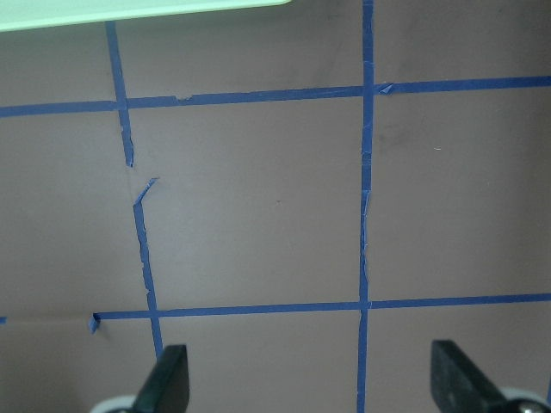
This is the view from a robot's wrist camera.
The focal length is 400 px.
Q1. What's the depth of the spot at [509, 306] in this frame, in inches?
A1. It's roughly 18.1 in from the lens.

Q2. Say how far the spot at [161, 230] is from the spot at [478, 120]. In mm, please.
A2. ~347 mm

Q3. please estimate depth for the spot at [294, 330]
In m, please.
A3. Approximately 0.470 m.

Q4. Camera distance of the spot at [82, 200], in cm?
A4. Depth: 42.4 cm.

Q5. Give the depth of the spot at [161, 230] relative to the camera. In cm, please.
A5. 43.3 cm from the camera.

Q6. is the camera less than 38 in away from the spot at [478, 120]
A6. yes

